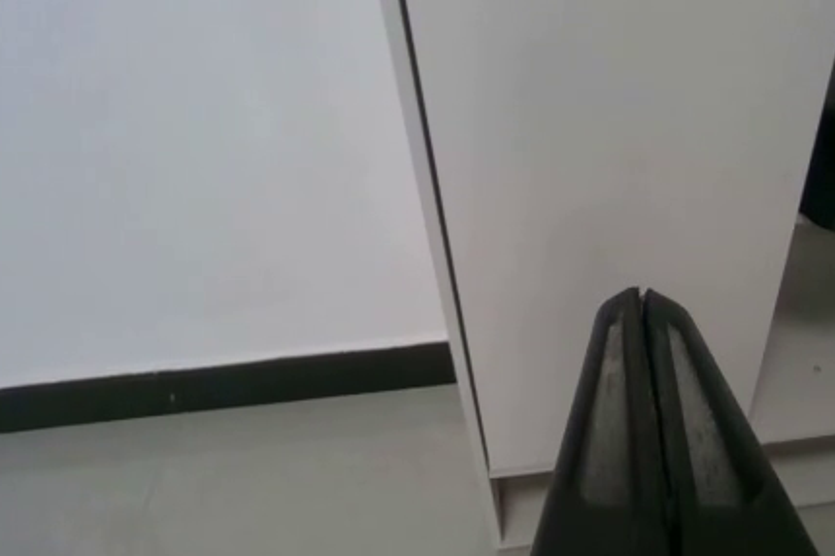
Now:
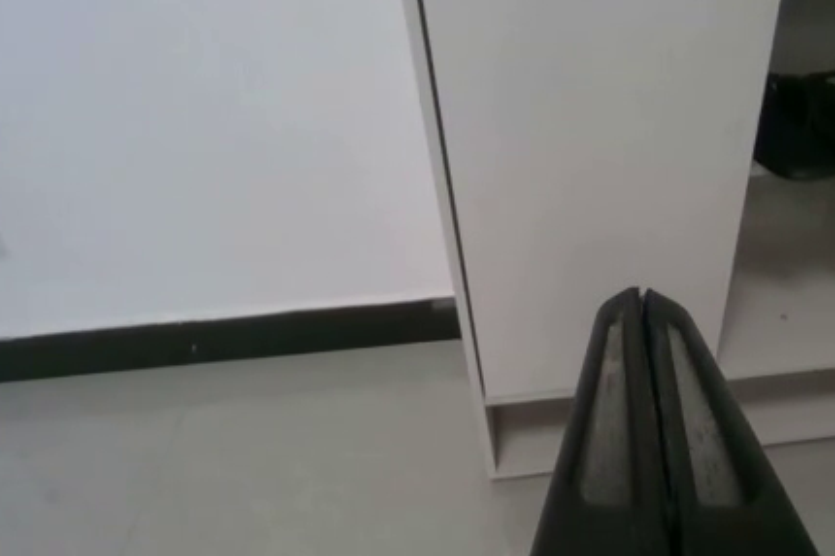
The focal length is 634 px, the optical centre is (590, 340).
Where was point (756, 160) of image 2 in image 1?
[795, 207]
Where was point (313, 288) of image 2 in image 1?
[301, 334]
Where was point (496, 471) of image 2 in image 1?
[502, 541]
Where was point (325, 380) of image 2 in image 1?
[314, 432]
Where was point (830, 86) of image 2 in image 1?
out of view
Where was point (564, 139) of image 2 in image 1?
[578, 200]
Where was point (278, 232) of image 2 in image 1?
[261, 276]
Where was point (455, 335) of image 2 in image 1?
[455, 380]
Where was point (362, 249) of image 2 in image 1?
[353, 293]
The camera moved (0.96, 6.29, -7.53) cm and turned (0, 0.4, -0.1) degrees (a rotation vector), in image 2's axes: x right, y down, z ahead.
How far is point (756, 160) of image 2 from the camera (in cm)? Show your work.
Same point in image 1: (795, 207)
Lens distortion: small
Corrected for the turn = (795, 207) rotated by (0, -0.4, 0.1) degrees = (790, 208)
Parallax in y = 208 − 160 = 48 px
Pixels from centre = 208 − 340 = -132 px
Depth = (focal length × move down − pixels from centre × move ahead) / parallax = (634 × 6.29 − (-132) × (-7.53)) / 48 = (3987.86 − 993.96) / 48 = 2993.9 / 48 = 62.4 cm
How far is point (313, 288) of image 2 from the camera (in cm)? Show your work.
Same point in image 1: (301, 334)
Lens distortion: small
Corrected for the turn = (301, 334) rotated by (0, -0.4, 0.1) degrees = (296, 333)
Parallax in y = 333 − 288 = 45 px
Pixels from centre = 333 − 340 = -7 px
Depth = (focal length × move down − pixels from centre × move ahead) / parallax = (634 × 6.29 − (-7) × (-7.53)) / 45 = (3987.86 − 52.71) / 45 = 3935.15 / 45 = 87.4 cm
